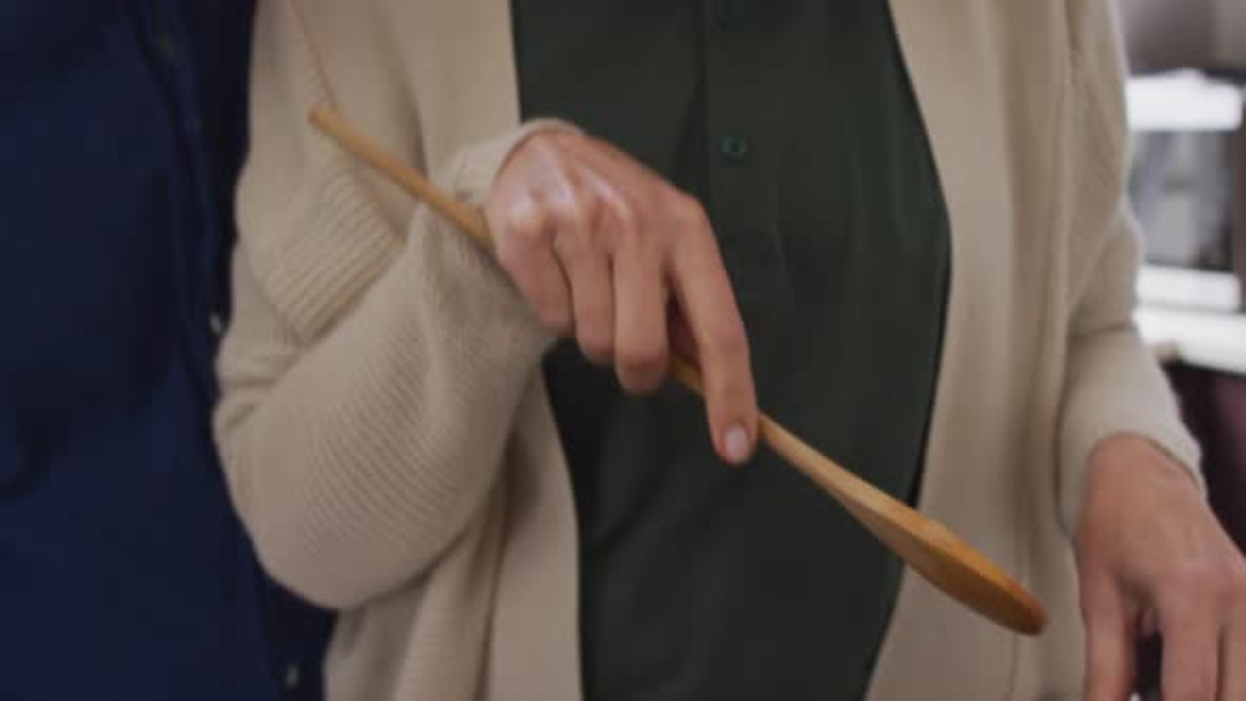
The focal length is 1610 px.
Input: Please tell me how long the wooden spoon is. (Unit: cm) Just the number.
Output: 29.5
